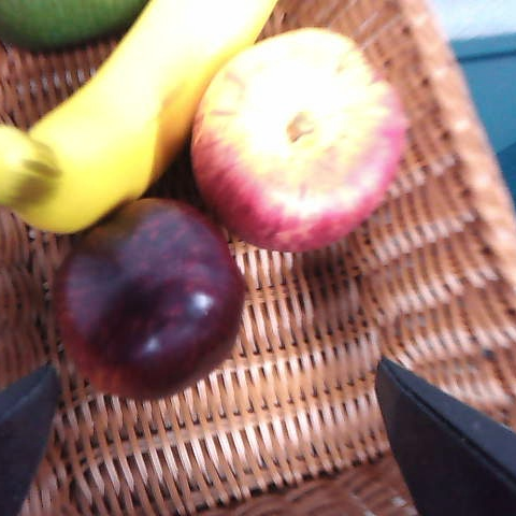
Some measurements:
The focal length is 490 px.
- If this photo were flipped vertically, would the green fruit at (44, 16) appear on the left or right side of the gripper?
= left
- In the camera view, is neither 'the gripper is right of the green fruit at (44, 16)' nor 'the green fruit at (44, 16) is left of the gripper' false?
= yes
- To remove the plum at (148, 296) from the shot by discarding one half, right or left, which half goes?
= left
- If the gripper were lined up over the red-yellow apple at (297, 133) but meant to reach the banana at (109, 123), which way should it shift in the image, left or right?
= left
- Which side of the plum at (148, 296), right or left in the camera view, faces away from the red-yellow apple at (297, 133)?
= left
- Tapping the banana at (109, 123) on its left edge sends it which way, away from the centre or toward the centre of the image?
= toward the centre
